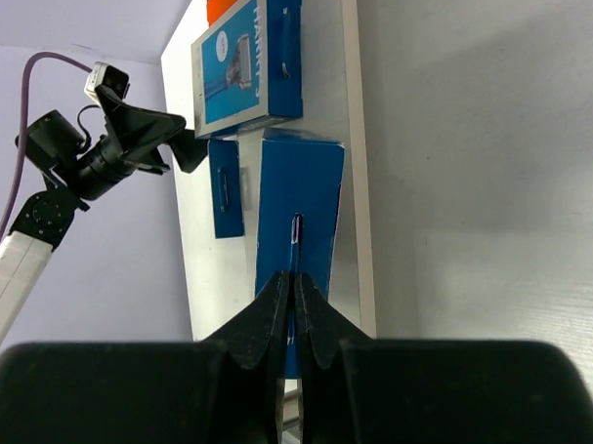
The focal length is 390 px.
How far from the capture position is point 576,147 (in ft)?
0.71

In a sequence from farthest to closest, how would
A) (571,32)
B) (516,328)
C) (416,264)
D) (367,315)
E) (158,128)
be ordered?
1. (158,128)
2. (416,264)
3. (367,315)
4. (516,328)
5. (571,32)

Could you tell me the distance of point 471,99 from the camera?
26.5 centimetres

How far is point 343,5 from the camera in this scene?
0.905 ft

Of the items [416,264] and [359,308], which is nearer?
[359,308]

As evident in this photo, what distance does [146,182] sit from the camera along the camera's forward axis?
0.92 m

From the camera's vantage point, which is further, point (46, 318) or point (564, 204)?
point (46, 318)

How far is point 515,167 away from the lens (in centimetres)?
24.5

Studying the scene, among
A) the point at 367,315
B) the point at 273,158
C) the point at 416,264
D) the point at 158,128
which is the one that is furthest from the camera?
the point at 158,128

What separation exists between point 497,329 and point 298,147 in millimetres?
198

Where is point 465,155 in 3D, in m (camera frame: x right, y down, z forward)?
(0.120, -0.047, 0.273)

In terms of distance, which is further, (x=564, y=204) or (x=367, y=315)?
(x=367, y=315)

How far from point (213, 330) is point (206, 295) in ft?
0.23

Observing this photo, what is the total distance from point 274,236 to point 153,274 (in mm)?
822

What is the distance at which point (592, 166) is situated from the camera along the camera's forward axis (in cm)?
21.0

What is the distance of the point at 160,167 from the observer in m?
0.52

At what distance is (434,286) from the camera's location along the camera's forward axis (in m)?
0.31

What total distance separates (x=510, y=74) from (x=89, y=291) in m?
0.88

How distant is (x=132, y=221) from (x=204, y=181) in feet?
0.91

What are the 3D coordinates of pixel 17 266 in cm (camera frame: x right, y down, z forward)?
(-35.1, 5.7, 47.5)

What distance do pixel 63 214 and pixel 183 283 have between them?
1.592ft

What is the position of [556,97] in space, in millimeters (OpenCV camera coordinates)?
(151, -72, 222)

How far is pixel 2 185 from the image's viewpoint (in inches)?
30.29
